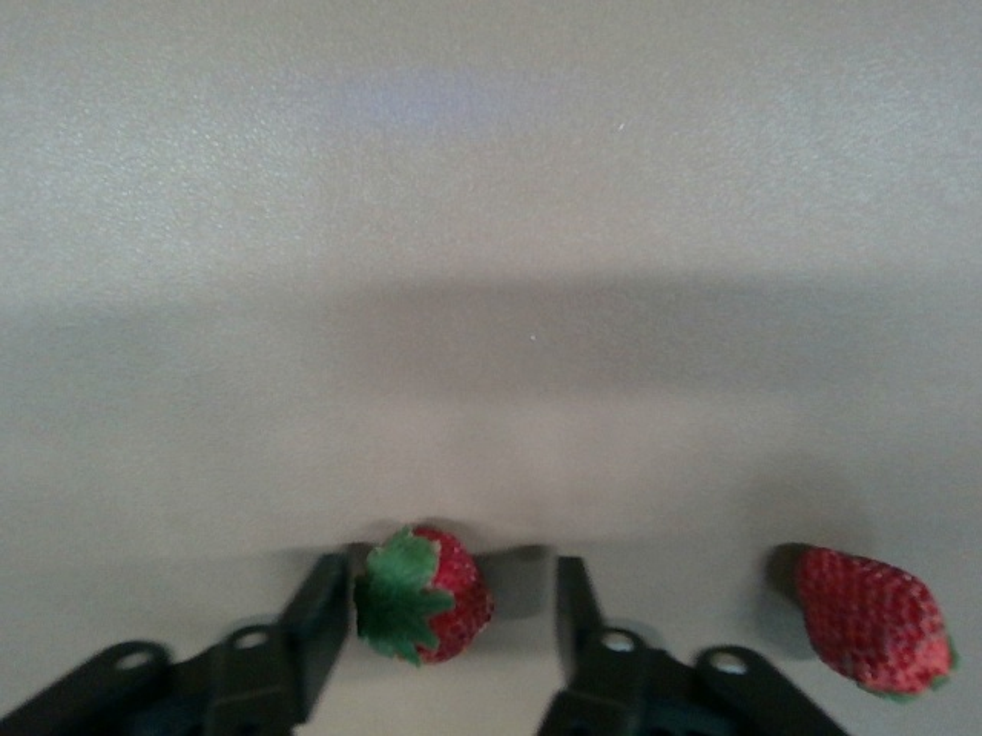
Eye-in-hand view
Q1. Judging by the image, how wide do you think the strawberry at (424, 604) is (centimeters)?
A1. 3.1cm

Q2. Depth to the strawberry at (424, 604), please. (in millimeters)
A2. 134mm

